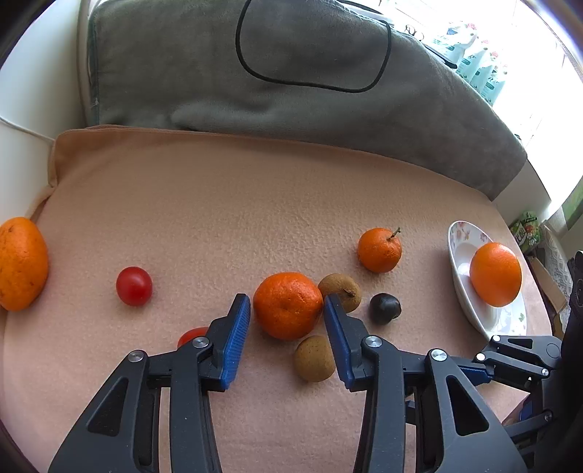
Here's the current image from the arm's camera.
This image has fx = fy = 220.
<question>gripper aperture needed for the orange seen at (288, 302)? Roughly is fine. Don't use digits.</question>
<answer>four centimetres</answer>
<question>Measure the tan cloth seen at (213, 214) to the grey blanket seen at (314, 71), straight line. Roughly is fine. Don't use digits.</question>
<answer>eighteen centimetres</answer>
